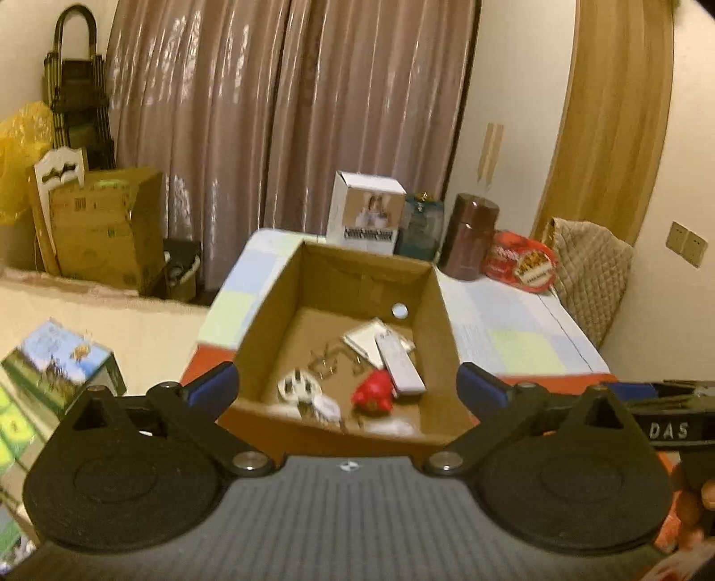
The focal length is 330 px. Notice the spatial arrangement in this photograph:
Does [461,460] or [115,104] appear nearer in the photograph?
[461,460]

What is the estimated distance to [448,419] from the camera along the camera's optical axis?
0.30m

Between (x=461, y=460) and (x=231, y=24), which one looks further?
(x=231, y=24)

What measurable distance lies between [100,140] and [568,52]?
82.82 inches

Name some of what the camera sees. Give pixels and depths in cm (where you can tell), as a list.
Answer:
- white plug adapter [295,385]: 39.4 cm
- open cardboard box [367,262]: 52.3 cm
- white remote [399,364]: 46.0 cm
- wire rack [328,361]
- flat white packet [364,337]: 52.7 cm

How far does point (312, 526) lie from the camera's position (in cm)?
4.3

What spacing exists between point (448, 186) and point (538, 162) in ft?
2.46

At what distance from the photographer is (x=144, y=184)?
934 millimetres

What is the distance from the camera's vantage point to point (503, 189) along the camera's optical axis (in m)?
1.03

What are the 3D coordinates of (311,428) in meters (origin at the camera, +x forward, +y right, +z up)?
(0.232, -0.028, -0.108)

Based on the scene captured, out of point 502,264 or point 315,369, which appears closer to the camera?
point 315,369

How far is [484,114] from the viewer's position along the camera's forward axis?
116.7 centimetres

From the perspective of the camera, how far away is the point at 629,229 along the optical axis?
846 millimetres

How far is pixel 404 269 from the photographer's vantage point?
521 millimetres

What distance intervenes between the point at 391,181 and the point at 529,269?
0.41 m

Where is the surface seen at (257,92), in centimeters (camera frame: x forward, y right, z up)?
(135.6, -43.5, 90.6)

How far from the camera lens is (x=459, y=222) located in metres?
0.73

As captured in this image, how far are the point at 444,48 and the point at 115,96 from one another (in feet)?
5.76
